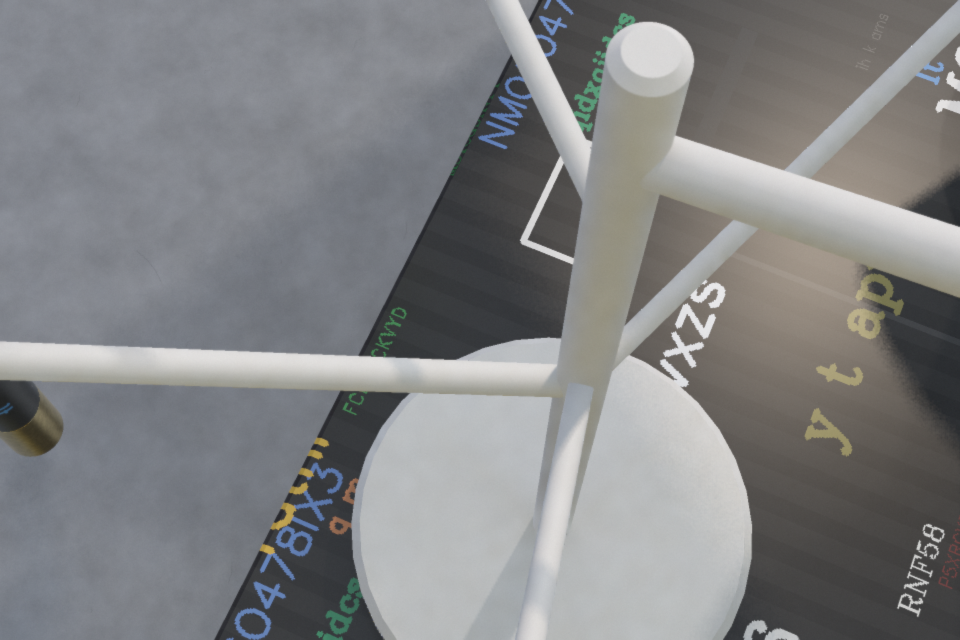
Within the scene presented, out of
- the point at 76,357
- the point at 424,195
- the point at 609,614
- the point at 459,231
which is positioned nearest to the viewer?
the point at 76,357

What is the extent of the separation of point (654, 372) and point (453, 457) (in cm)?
7.7

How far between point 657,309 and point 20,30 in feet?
4.300

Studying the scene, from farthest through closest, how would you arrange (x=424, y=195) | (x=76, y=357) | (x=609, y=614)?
(x=424, y=195)
(x=609, y=614)
(x=76, y=357)

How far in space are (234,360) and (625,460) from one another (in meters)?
0.203

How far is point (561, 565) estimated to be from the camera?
45.6 cm

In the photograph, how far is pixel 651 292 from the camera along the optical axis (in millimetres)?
508

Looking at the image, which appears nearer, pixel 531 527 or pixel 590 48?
pixel 531 527

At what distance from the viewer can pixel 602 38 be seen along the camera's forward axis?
0.550 metres

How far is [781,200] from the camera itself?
21.2 centimetres

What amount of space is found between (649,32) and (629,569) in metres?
0.283

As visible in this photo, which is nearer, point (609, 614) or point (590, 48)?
point (609, 614)

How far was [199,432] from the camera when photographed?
1.316 metres

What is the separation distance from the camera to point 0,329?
135.6 centimetres

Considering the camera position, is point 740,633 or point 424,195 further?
point 424,195

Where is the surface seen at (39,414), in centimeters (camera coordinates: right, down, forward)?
(-10.3, 2.2, 32.3)

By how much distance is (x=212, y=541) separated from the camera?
50.26 inches

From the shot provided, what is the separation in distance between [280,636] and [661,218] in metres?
0.206

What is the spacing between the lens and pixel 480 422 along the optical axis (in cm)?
47.5

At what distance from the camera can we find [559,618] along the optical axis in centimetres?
44.9

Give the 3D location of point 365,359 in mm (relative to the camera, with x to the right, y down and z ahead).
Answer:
(-26, 9, 311)

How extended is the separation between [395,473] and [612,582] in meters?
0.081

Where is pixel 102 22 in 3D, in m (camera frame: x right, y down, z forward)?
(-0.407, -0.321, 1.491)
